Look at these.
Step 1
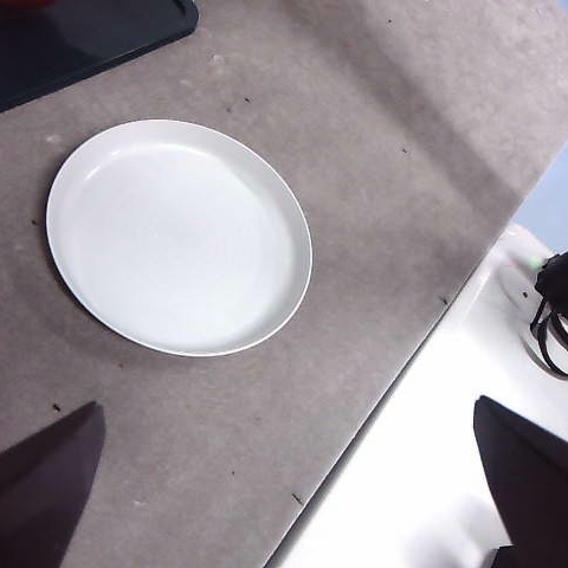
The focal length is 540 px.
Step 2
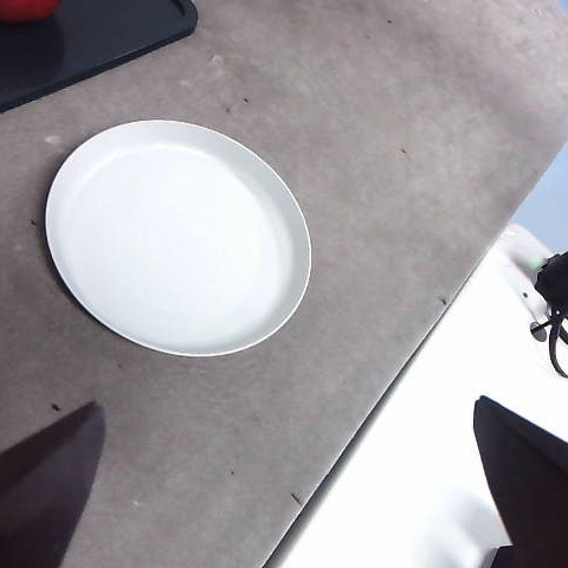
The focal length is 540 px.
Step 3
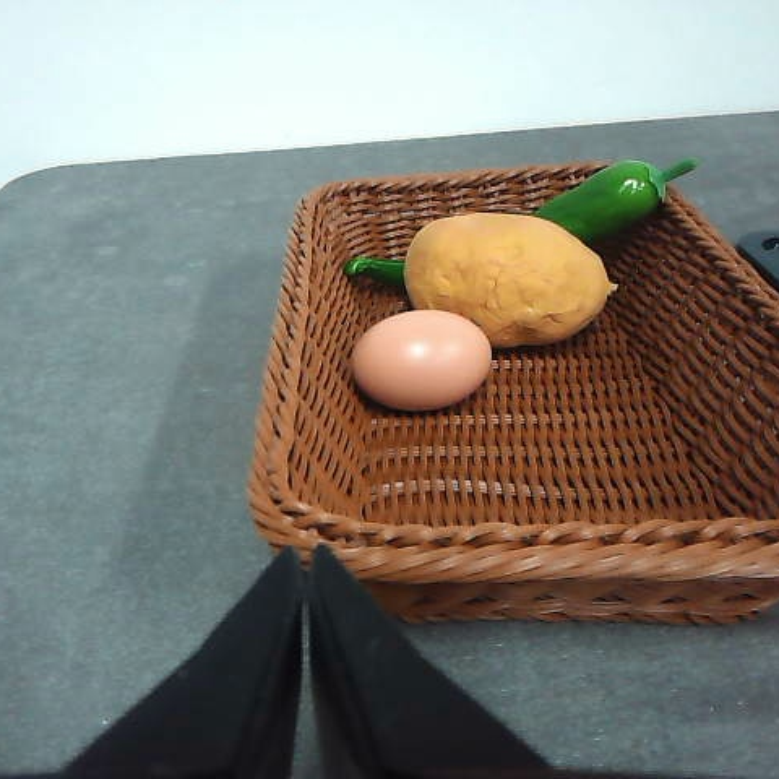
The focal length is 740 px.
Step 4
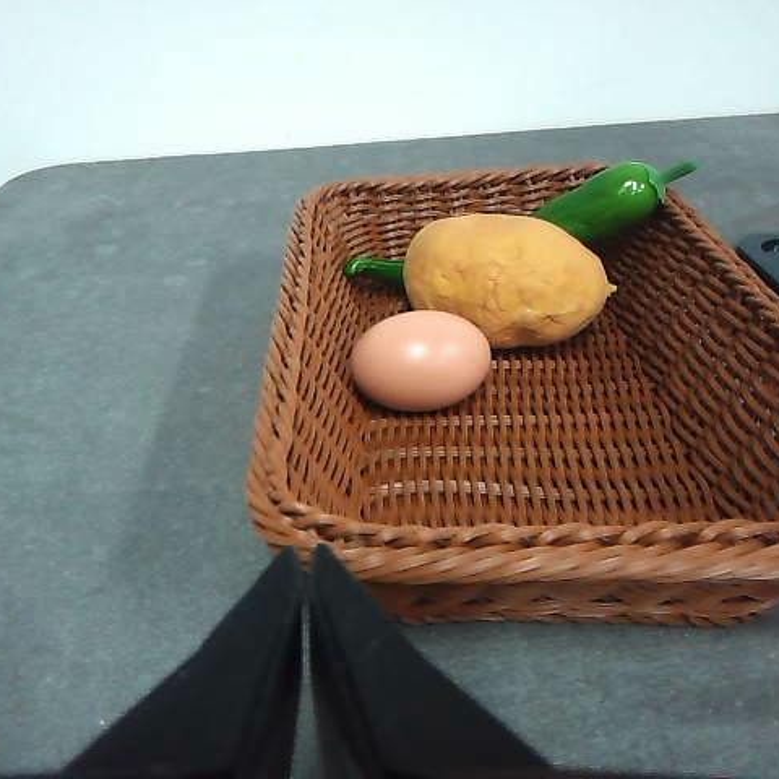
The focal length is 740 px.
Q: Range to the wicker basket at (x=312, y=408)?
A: 27.1 centimetres
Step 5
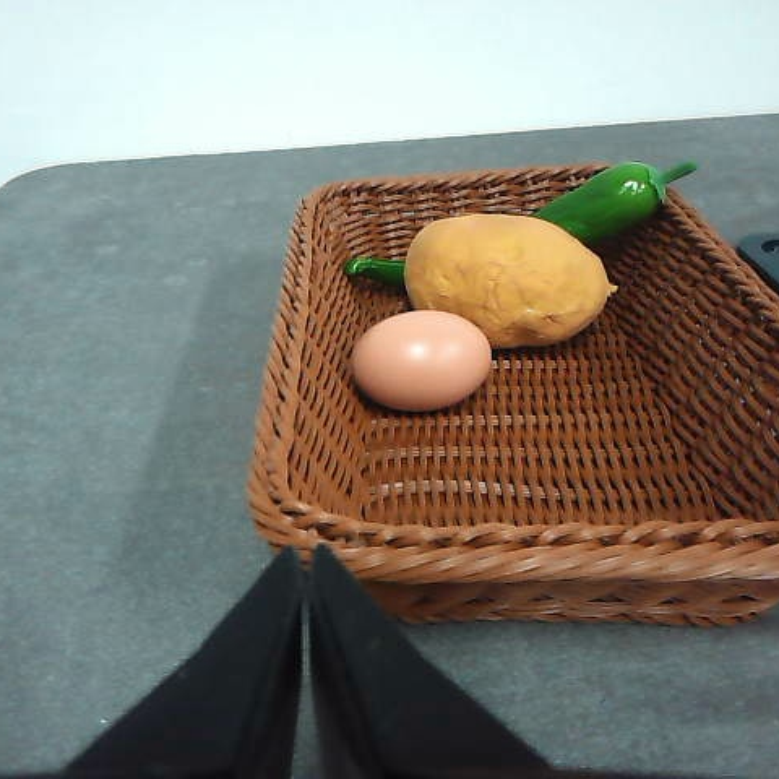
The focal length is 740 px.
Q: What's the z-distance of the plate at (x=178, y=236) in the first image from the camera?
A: 39.0 centimetres
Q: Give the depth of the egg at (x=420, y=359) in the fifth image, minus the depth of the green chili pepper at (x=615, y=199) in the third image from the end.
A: -6.2 centimetres
